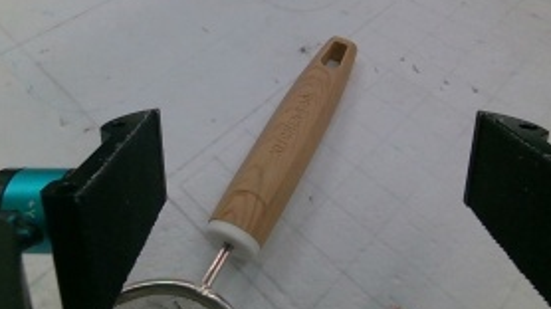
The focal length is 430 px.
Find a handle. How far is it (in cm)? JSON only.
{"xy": [250, 206], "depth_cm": 15.3}
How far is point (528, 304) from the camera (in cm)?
15.1
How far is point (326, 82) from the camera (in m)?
0.198
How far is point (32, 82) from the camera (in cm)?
21.8
